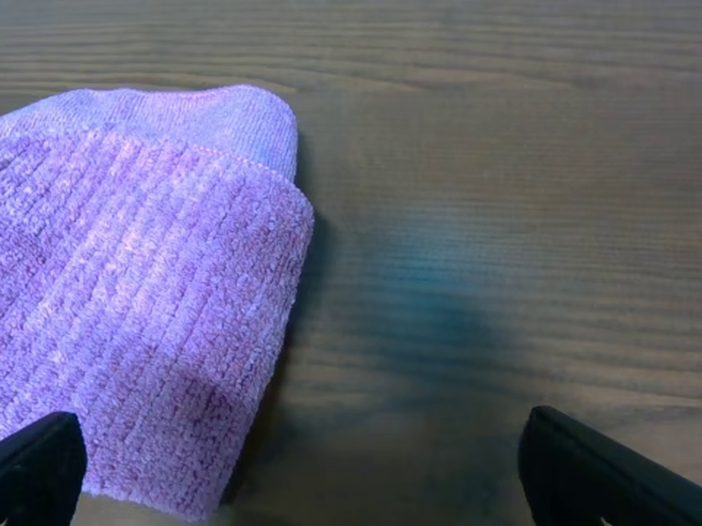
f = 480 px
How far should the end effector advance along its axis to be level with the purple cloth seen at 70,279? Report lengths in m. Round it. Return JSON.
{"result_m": 0.07}

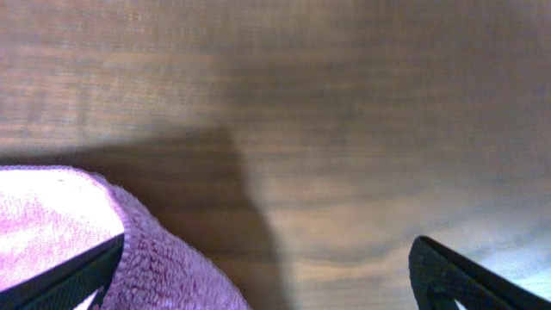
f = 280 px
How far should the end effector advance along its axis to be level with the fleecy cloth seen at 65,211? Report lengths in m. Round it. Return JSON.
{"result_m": 0.04}

